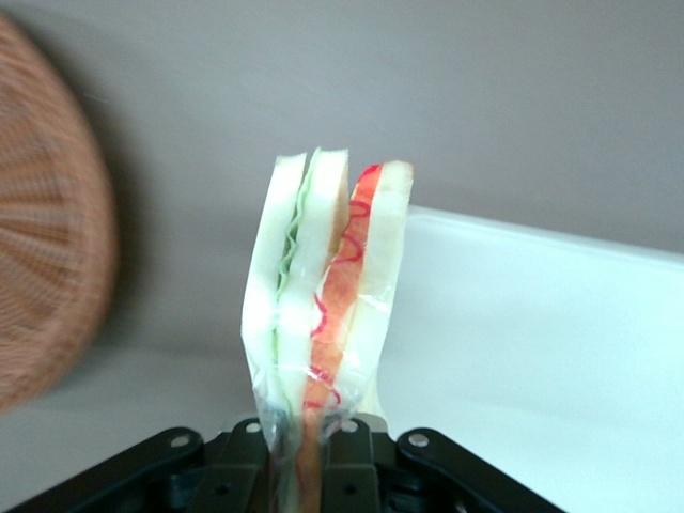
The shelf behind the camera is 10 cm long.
Estimate depth: the sandwich at [321, 321].
Approx. 4.5 inches.

distance from camera to the point at [343, 379]?
Approx. 4.5 inches.

Tell me if the point at [457, 299] is farther away than the point at [262, 434]. Write 1 for yes and 0 for no.
1

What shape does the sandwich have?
It is a tall, narrow wedge that looks like a triangular sandwich seen from its edge.

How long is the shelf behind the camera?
10 cm

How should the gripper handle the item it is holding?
Gently, without squashing it

What's the camera depth reading for the point at [664, 326]?
Approx. 12.3 inches.

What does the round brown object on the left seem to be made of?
Woven wicker or rattan

